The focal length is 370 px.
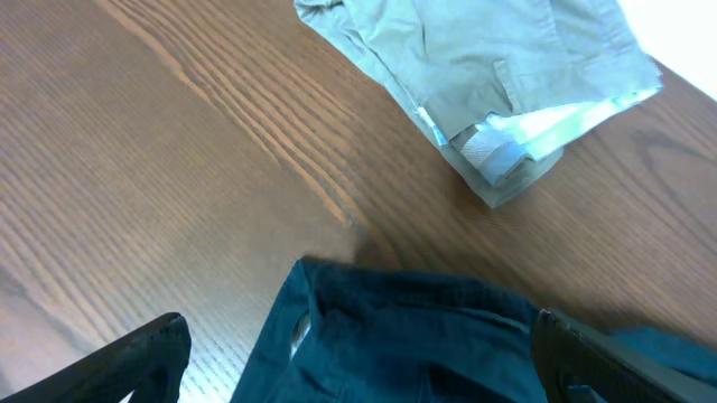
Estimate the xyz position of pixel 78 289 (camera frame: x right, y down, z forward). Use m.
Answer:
(-0.204, 0.063, 0.260)

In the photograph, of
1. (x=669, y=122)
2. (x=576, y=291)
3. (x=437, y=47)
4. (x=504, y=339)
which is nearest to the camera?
(x=504, y=339)

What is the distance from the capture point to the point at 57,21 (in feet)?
1.061

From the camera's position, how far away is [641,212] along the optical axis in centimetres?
32.1

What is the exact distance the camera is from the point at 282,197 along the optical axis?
0.295 meters

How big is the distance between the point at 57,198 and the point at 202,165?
110mm

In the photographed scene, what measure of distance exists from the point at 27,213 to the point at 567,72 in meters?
0.455

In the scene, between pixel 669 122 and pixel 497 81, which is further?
pixel 669 122

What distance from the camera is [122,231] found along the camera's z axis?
275 mm

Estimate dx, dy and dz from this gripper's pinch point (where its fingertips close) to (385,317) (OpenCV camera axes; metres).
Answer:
(0.019, 0.052, 0.174)

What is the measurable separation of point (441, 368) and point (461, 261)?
3.24 inches

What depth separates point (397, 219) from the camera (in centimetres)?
29.8

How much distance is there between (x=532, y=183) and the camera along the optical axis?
319 millimetres

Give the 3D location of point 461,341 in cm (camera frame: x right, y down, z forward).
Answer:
(7.4, 10.3, 26.7)

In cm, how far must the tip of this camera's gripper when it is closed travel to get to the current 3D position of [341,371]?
18.3

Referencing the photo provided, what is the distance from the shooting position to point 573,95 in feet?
1.023

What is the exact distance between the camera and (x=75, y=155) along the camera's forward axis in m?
0.289

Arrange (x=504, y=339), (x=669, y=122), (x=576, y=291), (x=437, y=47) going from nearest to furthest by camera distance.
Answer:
(x=504, y=339) → (x=576, y=291) → (x=437, y=47) → (x=669, y=122)

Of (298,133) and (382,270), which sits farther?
(298,133)

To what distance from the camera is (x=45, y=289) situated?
258 mm

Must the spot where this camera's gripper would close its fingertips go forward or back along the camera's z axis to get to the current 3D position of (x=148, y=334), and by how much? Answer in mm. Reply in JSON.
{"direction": "back", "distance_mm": 17}

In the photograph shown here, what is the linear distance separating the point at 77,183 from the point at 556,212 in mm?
393

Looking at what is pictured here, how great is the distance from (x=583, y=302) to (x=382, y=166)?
19.8 centimetres

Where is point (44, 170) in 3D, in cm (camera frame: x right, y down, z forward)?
(-24.9, -2.5, 28.3)

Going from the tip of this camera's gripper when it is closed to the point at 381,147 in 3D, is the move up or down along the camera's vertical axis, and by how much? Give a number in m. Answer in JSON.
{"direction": "up", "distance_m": 0.081}

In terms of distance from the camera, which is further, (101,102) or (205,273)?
(101,102)

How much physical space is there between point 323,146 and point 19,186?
0.236 m
